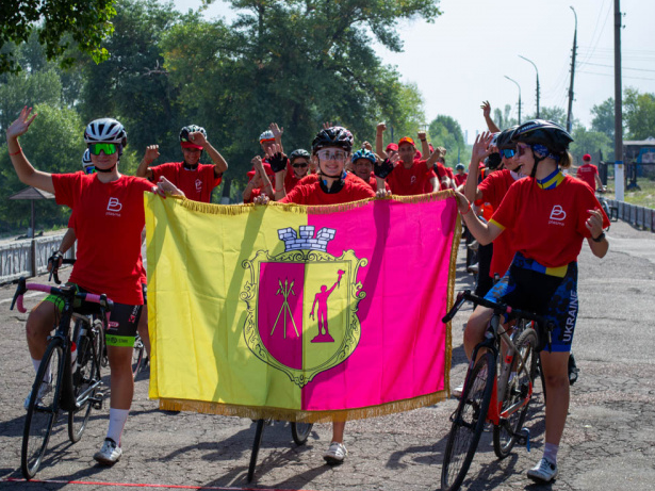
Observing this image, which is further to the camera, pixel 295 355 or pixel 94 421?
pixel 94 421

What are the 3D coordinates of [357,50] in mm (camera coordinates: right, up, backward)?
(1642, 10728, -45013)

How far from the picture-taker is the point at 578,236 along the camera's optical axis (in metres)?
5.06

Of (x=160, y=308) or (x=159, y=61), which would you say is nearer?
(x=160, y=308)

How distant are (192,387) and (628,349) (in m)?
5.68

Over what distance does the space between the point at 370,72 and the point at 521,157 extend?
4090 centimetres

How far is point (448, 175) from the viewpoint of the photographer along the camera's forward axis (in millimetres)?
12391

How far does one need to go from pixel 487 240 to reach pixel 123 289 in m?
2.45

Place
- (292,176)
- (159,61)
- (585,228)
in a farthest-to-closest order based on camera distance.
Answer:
(159,61) → (292,176) → (585,228)

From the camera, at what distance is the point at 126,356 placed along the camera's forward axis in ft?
18.3

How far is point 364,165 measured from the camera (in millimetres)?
8386

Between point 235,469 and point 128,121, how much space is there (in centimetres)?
5056

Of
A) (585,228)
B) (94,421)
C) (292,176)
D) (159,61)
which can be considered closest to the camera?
(585,228)

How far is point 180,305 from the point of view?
17.8 feet

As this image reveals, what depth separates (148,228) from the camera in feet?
18.0

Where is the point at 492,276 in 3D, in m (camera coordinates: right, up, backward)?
(1.34, -0.25, -6.68)

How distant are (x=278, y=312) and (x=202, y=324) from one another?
51 centimetres

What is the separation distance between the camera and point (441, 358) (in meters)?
5.59

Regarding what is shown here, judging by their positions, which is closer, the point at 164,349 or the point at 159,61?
the point at 164,349

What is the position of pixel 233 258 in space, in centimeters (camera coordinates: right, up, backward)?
(-62, -8, -542)

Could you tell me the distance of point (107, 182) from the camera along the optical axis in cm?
559

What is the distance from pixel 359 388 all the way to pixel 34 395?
2.03 metres

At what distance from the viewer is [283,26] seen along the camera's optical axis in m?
43.6
